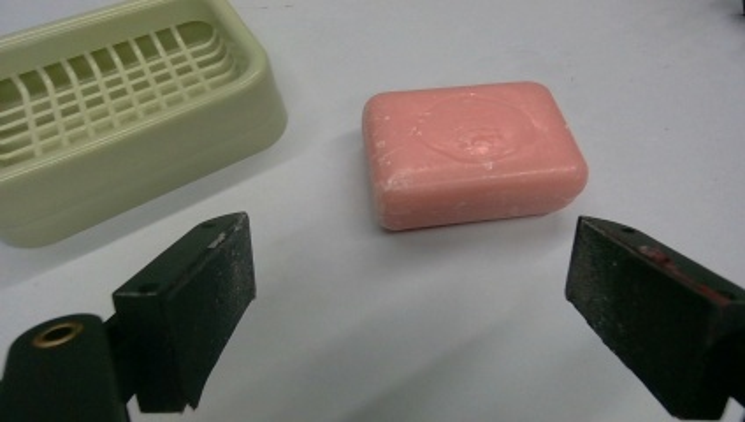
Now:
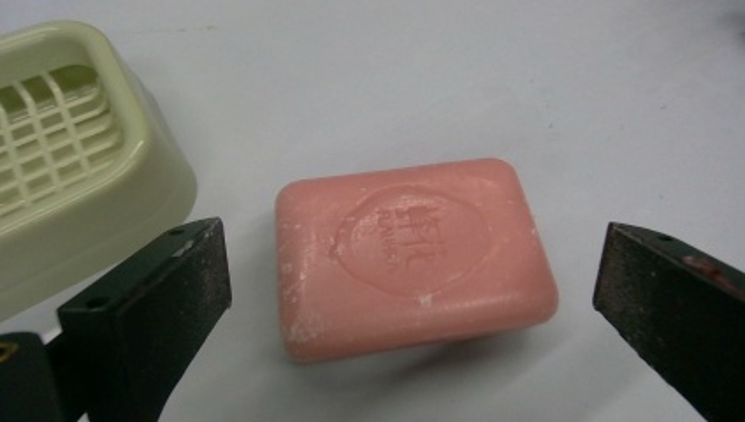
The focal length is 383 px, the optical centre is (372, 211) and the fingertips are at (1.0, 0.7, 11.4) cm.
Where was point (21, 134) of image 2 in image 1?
[156, 69]
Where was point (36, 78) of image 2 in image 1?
[165, 30]
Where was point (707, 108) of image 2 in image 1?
[703, 68]
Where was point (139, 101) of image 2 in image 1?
[255, 39]
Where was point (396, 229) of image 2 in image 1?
[462, 121]
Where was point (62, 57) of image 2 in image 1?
[187, 14]
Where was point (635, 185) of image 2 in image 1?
[644, 120]
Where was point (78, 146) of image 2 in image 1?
[201, 77]
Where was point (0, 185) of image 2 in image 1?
[144, 102]
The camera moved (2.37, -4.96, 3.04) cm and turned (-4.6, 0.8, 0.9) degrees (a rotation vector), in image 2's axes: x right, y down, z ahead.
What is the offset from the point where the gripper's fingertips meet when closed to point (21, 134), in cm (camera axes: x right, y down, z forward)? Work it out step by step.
Match in image 1: (156, 69)
Lens distortion: small
With the camera's turn undone = (156, 69) rotated by (4.6, -0.8, -0.9) degrees = (139, 35)
Parallax in x = 139 - 21 = 118 px
Pixels from centre = 139 - 372 = -233 px
Depth = (focal length * move right - pixels from centre * move ahead) / parallax = (383 * 2.37 - (-233) * 3.04) / 118 = (907.71 - (-708.32)) / 118 = 1616.03 / 118 = 13.7 cm
Right of the camera ~ -12.7 cm
Down from the camera ~ -2.8 cm
Offset = (right, down, depth) - fingertips = (-12.7, -2.8, 13.7) - (1.0, 0.7, 11.4) = (-13.7, -3.5, 2.3) cm
Between the fingers? no
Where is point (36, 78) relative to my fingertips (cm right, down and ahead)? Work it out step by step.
Match in image 1: (165, 30)
Lens distortion: small
With the camera's turn undone = (165, 30) rotated by (4.6, -0.8, -0.9) degrees = (146, -7)
Parallax in x = 146 - 36 = 110 px
Pixels from centre = 146 - 372 = -226 px
Depth = (focal length * move right - pixels from centre * move ahead) / parallax = (383 * 2.37 - (-226) * 3.04) / 110 = (907.71 - (-687.04)) / 110 = 1594.75 / 110 = 14.5 cm
Right of the camera ~ -12.9 cm
Down from the camera ~ -5.1 cm
Offset = (right, down, depth) - fingertips = (-12.9, -5.1, 14.5) - (1.0, 0.7, 11.4) = (-13.9, -5.8, 3.1) cm
Between the fingers? no
